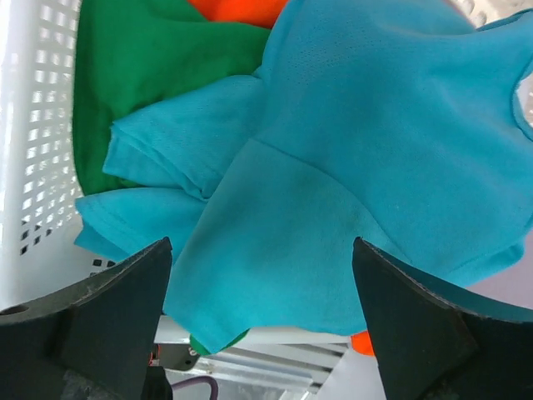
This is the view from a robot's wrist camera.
Before grasping the white basket at pixel (x=42, y=125), does the gripper need to go left?
Yes.
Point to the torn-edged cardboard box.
I can't see the torn-edged cardboard box here.
Work out how far left or right the teal-blue t-shirt at pixel (x=350, y=167) is from the claw. Use centimeters.
4.8 cm right.
Where does the dark green garment at pixel (x=158, y=67) sit, left or right, with respect to the gripper?
Left.
